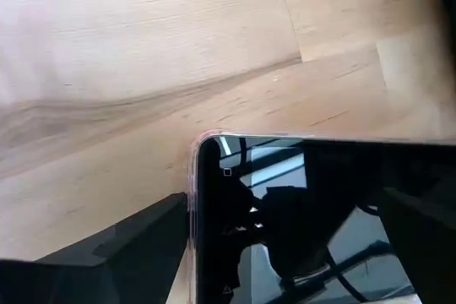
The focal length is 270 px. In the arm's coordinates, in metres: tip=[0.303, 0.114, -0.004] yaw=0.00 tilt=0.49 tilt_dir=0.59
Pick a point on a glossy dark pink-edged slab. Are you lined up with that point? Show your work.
Glossy dark pink-edged slab: pixel (328, 220)
Spot straight below the gripper: (284, 200)
Offset right in the image ≈ 0.021 m
Offset up in the image ≈ -0.011 m
Image right, in the arm's axes = (cos(yaw), sin(yaw)) = (cos(0.00), sin(0.00)) = (1.000, 0.000)
Image up, in the arm's axes = (-sin(yaw), cos(yaw)) = (0.000, 1.000)
Move = offset right × image right + offset up × image up = 0.021 × (1.000, 0.000) + (-0.011) × (0.000, 1.000) = (0.021, -0.011) m
Goal = tip + move = (0.303, 0.114) + (0.021, -0.011) = (0.324, 0.103) m
Distance to move = √(0.021² + (-0.011)²) = 0.024 m
Lined up (within 0.02 m)? 0.024 ≥ 0.02, so no
